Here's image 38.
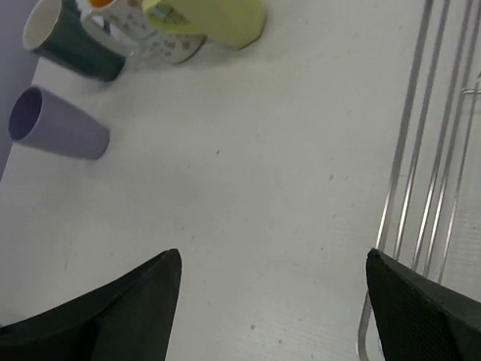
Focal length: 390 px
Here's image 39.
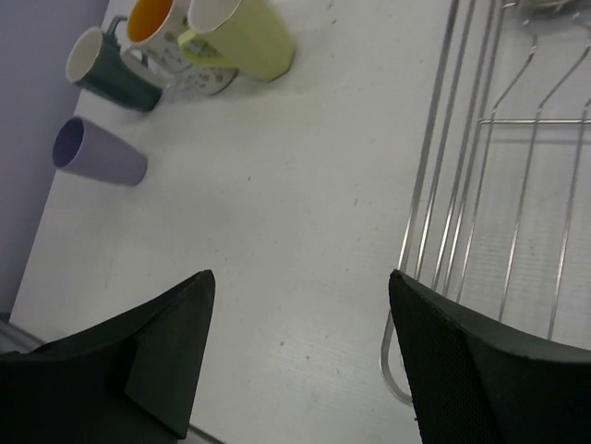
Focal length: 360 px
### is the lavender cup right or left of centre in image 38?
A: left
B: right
A

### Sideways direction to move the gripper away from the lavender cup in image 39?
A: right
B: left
A

